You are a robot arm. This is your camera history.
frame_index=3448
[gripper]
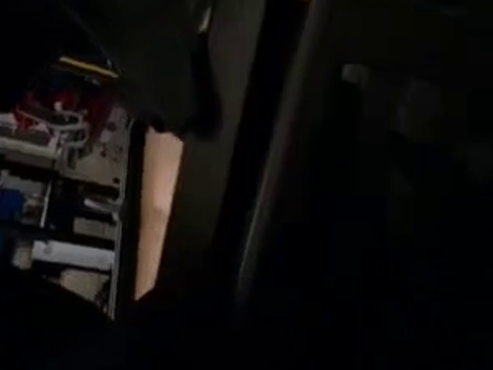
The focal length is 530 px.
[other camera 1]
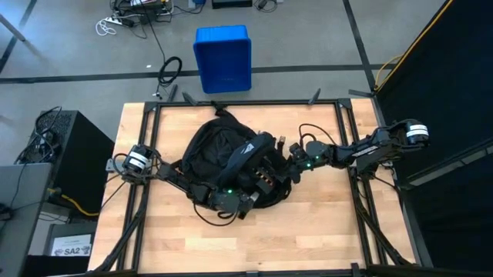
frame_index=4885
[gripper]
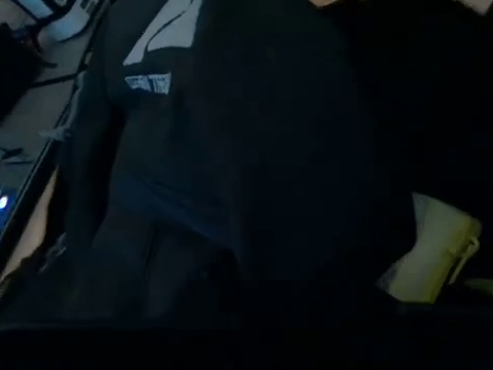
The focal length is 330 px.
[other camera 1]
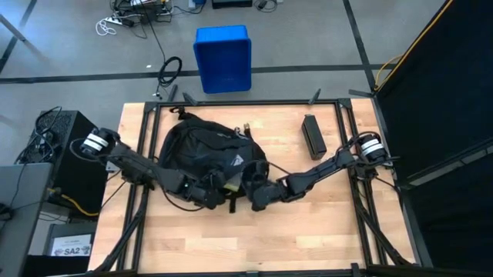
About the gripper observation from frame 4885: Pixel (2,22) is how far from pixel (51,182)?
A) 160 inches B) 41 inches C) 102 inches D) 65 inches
A) 160 inches

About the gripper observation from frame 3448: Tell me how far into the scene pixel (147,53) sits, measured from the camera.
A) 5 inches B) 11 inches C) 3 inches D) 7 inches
D) 7 inches

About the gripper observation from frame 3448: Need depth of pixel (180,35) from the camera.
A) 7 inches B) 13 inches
A) 7 inches

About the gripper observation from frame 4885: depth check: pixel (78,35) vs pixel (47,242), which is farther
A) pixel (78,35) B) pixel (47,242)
A) pixel (78,35)

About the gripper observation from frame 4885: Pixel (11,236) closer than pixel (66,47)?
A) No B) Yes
B) Yes

